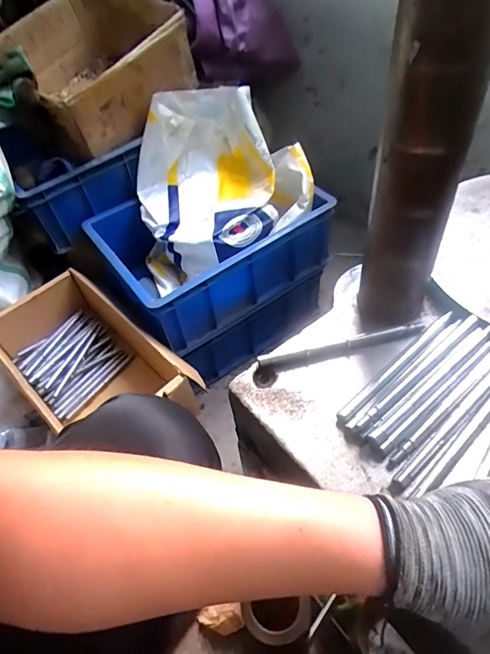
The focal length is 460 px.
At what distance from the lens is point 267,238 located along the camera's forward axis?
0.813 meters

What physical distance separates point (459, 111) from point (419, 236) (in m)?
0.109

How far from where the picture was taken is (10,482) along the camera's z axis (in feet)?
0.894

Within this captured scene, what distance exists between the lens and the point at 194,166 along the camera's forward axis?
3.051 feet

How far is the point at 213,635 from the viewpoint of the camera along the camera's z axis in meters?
0.685

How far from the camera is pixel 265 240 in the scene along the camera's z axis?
0.807 m

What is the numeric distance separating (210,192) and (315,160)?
20.51 inches

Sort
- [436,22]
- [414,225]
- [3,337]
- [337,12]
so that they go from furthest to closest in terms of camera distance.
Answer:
[337,12], [3,337], [414,225], [436,22]

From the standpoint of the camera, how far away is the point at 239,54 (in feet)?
3.244

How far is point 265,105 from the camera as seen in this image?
3.793 feet

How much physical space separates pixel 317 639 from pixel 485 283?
54.1 cm

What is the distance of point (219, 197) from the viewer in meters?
0.893

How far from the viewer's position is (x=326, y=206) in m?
0.843

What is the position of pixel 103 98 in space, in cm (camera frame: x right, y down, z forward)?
(-23.0, -37.2, 75.5)

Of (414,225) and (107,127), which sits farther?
(107,127)

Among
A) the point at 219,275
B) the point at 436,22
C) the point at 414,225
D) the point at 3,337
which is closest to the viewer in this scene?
the point at 436,22

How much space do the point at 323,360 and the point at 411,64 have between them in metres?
0.254

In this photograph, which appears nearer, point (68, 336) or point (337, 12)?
point (68, 336)

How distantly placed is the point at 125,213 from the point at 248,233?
25.0 centimetres

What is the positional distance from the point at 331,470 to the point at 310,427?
0.140ft

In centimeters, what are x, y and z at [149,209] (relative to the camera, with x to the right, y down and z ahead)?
(-19.0, -23.4, 92.1)

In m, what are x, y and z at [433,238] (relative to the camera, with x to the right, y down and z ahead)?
(0.162, -0.076, 0.398)

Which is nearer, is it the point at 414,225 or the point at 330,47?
the point at 414,225
